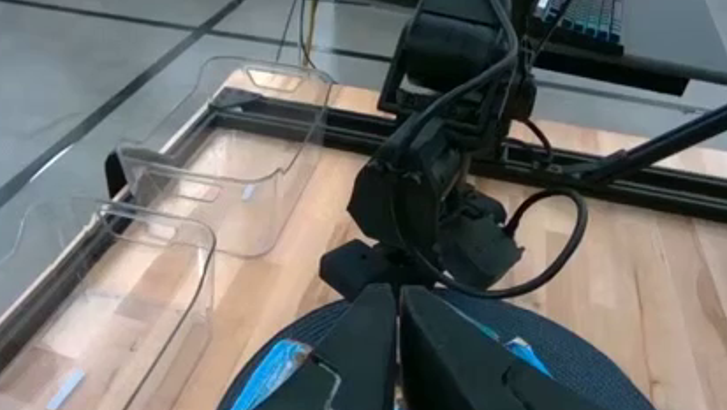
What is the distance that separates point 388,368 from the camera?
7.2cm

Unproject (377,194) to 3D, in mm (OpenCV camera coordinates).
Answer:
(9, -7, 369)

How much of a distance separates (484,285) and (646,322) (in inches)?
8.95

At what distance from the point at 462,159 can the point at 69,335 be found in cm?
37.2

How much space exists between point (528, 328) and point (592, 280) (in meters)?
0.11

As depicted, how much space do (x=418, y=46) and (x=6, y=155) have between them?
2.25 m

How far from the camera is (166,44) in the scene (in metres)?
2.98

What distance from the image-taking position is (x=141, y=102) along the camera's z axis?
250.9cm

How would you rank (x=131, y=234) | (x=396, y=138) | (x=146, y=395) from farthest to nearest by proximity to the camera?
(x=131, y=234)
(x=146, y=395)
(x=396, y=138)

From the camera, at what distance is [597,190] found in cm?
71.4

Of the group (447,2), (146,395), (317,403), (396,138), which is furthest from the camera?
(146,395)

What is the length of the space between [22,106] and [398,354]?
2.79 metres

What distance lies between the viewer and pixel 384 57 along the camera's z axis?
3066mm

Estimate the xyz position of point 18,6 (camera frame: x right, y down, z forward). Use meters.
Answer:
(-2.020, -1.164, 3.250)

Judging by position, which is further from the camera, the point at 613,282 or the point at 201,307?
the point at 613,282

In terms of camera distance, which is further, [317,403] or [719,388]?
[719,388]

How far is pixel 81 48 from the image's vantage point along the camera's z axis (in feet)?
9.48

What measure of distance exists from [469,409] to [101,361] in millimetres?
488

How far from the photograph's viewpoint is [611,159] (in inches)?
27.44

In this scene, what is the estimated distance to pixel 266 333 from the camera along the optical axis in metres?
0.52

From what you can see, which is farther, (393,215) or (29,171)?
(29,171)

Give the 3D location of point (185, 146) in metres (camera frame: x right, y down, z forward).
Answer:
(-0.225, -0.073, 0.715)

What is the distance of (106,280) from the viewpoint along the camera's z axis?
1.791ft
